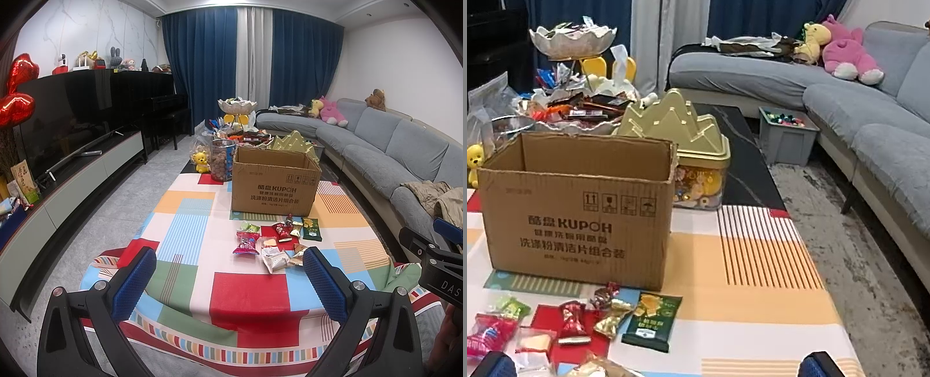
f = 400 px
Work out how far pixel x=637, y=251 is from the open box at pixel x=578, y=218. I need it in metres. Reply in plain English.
The 3D distance between pixel x=637, y=251 and the open box at pixel x=578, y=218 comes to 0.08 metres.
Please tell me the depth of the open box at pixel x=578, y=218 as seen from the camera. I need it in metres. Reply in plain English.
The distance between the camera and the open box at pixel x=578, y=218 comes out to 0.44 metres.
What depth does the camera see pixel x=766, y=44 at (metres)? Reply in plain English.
Seen from the camera, pixel x=766, y=44 lies at a depth of 2.42 metres.
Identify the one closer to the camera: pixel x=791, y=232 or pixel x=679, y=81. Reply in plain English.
Between pixel x=679, y=81 and pixel x=791, y=232, the nearer to the camera turns out to be pixel x=791, y=232.
